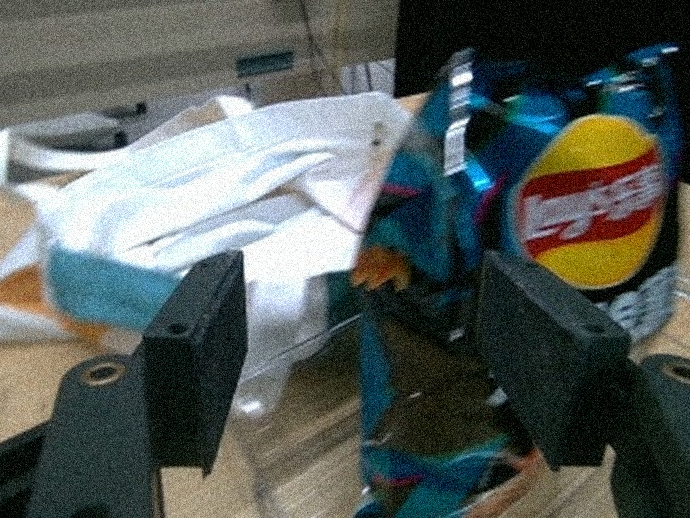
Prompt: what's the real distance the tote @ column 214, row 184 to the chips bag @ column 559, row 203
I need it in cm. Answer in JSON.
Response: {"result_cm": 29.4}

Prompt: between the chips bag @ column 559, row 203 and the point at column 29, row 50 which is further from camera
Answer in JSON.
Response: {"result": "point at column 29, row 50"}

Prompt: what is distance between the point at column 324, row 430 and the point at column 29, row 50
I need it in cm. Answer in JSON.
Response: {"result_cm": 135.9}

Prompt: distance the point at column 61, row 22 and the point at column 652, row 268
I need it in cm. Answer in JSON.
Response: {"result_cm": 143.9}

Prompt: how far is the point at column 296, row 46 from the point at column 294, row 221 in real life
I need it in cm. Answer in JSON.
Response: {"result_cm": 134.8}

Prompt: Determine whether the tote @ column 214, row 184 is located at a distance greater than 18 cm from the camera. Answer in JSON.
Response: {"result": true}

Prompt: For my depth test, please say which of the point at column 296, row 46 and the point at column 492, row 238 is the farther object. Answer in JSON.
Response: {"result": "point at column 296, row 46"}

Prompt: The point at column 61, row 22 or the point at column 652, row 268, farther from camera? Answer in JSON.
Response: {"result": "point at column 61, row 22"}

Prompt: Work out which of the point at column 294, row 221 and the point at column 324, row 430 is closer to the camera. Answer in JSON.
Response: {"result": "point at column 324, row 430"}

